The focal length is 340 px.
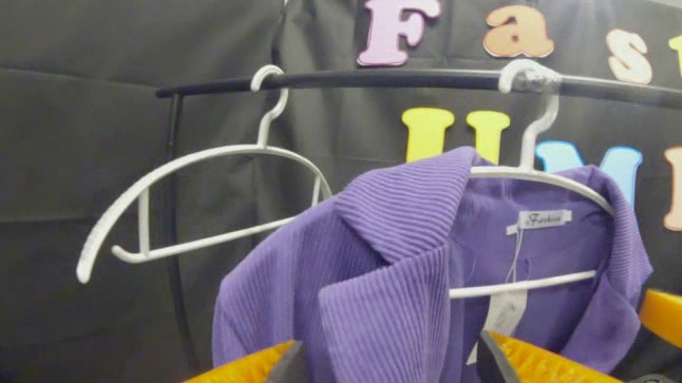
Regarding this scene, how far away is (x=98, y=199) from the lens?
717 mm

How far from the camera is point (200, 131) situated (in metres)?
0.98

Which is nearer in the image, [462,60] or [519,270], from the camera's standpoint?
[519,270]

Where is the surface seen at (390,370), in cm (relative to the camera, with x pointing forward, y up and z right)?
(14.8, -10.5, 2.2)

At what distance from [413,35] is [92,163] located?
1.09 m

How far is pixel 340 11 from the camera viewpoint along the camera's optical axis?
114.4 centimetres

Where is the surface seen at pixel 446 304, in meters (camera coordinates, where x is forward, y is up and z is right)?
(0.183, -0.077, 0.060)

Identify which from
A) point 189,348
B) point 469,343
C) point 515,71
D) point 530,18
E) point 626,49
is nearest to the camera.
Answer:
point 515,71

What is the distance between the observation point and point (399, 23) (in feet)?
3.42

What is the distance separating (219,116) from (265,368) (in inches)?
41.45

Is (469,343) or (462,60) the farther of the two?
(462,60)

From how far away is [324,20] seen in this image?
3.823 ft

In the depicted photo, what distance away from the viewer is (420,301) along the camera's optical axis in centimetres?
15.9

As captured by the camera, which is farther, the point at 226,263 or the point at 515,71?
the point at 226,263

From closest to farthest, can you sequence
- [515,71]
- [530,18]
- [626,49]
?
[515,71], [626,49], [530,18]

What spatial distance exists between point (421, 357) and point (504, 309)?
13.9cm

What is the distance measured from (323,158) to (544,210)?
892 millimetres

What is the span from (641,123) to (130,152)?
144.5cm

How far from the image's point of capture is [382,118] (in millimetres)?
1046

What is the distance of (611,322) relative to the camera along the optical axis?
0.22 meters

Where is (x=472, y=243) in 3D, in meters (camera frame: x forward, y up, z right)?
(0.238, -0.046, 0.098)

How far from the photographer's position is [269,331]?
192 mm

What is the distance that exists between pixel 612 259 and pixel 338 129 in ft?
3.13
